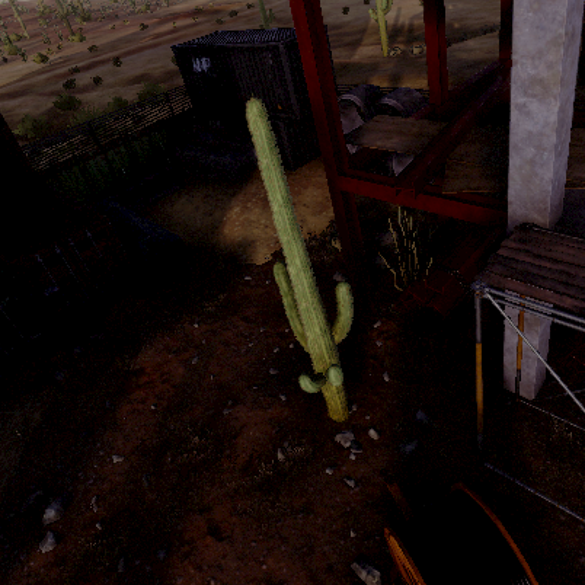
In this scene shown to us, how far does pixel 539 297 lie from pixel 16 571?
30.8ft

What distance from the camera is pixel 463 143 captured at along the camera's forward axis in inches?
342

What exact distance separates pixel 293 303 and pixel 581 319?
4.76m

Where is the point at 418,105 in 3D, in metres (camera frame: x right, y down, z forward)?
(4.21, -6.25, 14.50)

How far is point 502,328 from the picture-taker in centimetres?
957

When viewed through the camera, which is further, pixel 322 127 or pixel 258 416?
pixel 258 416

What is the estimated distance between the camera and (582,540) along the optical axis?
6.77 m

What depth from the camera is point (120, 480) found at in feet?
32.2

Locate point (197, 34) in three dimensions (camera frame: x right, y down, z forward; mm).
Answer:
(-14586, -40440, 71018)

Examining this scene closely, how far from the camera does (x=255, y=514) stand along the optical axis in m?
8.45

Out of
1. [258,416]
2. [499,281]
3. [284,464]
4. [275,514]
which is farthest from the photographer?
[258,416]

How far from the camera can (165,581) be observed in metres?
8.07

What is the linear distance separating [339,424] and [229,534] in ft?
8.55

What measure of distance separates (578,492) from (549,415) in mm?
1403

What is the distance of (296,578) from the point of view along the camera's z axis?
299 inches

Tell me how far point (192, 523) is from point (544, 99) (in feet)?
28.1

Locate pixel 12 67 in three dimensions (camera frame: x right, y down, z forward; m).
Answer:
(-41.87, -34.50, 73.41)

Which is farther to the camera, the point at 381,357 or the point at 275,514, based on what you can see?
the point at 381,357

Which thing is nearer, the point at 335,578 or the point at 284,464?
the point at 335,578

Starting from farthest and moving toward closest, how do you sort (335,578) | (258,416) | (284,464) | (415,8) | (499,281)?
(415,8) → (258,416) → (284,464) → (335,578) → (499,281)

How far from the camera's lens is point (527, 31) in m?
4.84

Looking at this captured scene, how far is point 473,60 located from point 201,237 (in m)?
19.3

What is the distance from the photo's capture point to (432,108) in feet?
34.8
